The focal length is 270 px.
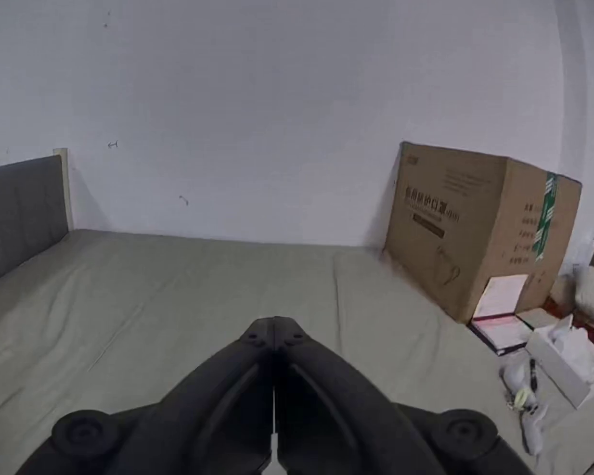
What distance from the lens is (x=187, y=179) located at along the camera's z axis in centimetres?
103.1

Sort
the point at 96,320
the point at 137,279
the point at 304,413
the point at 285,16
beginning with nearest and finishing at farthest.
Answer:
the point at 304,413 < the point at 96,320 < the point at 137,279 < the point at 285,16

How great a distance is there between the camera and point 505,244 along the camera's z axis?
64.3 centimetres

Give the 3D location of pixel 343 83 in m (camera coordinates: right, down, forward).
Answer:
(0.198, -0.608, 0.973)

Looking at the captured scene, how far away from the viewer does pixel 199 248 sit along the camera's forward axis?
1028 mm

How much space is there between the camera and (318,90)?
3.191 feet

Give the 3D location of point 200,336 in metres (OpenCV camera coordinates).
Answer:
(-0.214, 0.230, 0.578)

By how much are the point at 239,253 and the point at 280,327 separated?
0.953 meters

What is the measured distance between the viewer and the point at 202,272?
0.855m

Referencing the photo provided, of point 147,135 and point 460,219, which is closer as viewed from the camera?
point 460,219

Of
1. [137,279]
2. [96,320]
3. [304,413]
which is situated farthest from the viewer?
[137,279]

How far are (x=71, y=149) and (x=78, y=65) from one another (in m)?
0.389

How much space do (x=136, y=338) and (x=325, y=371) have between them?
60.6 cm

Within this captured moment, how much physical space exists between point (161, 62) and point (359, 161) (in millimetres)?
915

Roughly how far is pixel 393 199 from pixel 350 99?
48.0 cm

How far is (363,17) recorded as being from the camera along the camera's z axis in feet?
2.837

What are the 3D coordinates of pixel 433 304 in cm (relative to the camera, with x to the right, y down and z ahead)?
(44.5, 22.5, 81.2)

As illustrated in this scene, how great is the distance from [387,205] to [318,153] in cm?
39.8

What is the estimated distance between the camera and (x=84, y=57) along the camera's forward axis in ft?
2.483

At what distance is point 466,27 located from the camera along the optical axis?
0.884 m

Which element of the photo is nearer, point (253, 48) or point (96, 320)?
point (96, 320)

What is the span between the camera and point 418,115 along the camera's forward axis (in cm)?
104.8

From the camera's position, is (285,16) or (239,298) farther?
(285,16)
